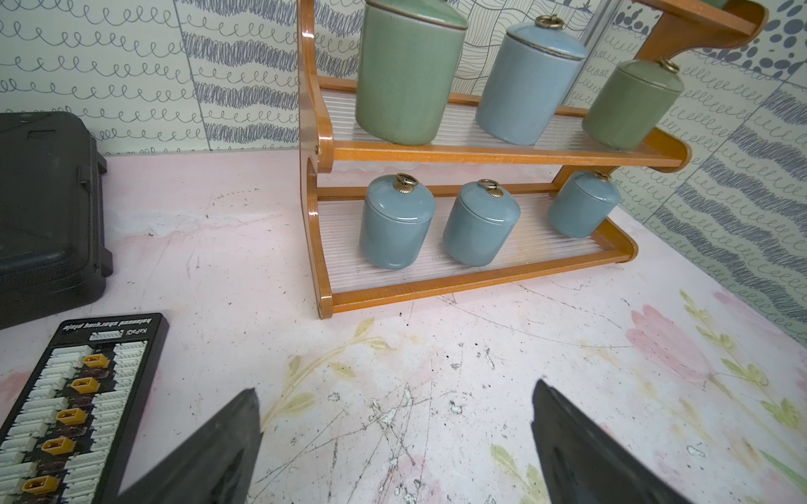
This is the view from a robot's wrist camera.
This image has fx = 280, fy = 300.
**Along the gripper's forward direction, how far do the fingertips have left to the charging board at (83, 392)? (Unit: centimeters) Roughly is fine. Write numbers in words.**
seven centimetres

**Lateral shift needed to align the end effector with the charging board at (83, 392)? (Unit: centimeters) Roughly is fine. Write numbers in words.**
left twenty-two centimetres

